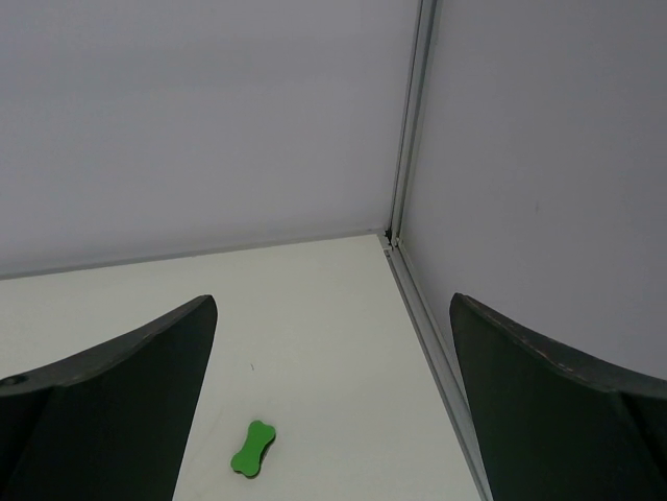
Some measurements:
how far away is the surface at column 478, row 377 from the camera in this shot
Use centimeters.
It's about 12.0 cm away.

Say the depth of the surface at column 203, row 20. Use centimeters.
It's 60.5 cm away.

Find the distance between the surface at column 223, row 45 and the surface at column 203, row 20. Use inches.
roughly 1.7 in

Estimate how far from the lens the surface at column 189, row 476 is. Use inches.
About 22.0 in from the camera.

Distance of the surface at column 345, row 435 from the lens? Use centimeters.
The surface at column 345, row 435 sits about 60.2 cm away.

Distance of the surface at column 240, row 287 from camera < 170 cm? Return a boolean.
True

